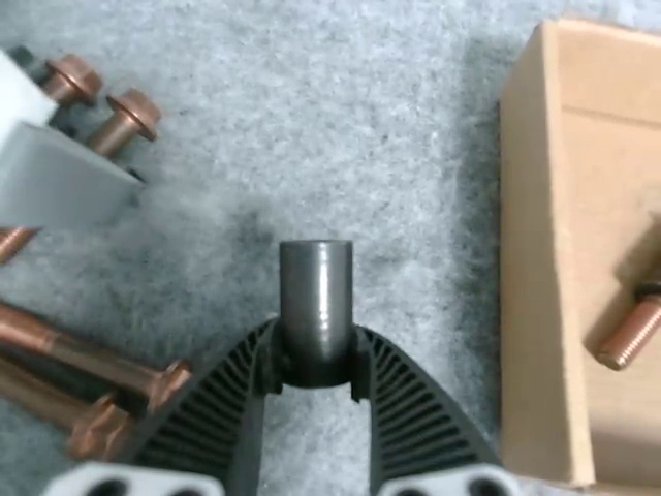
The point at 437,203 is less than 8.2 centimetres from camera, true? no
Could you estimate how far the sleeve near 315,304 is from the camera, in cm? It's roughly 11.6 centimetres from the lens.
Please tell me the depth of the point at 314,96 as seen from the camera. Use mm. That's 189 millimetres.
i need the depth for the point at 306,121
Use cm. 18.4 centimetres from the camera.
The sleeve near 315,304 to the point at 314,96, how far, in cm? I get 10.5 centimetres.
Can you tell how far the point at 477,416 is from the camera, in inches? The point at 477,416 sits about 6.0 inches away.
